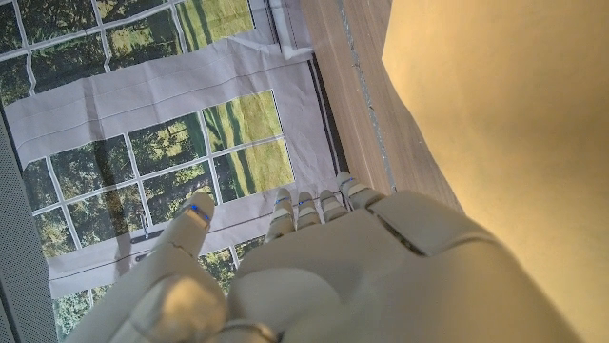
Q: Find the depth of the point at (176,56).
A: 553 millimeters
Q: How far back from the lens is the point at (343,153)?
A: 561 millimeters
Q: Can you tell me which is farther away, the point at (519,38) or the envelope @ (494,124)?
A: the envelope @ (494,124)
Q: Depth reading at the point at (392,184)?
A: 298 millimeters
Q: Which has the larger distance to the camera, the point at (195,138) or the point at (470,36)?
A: the point at (195,138)
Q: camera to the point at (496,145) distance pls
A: 124 millimeters
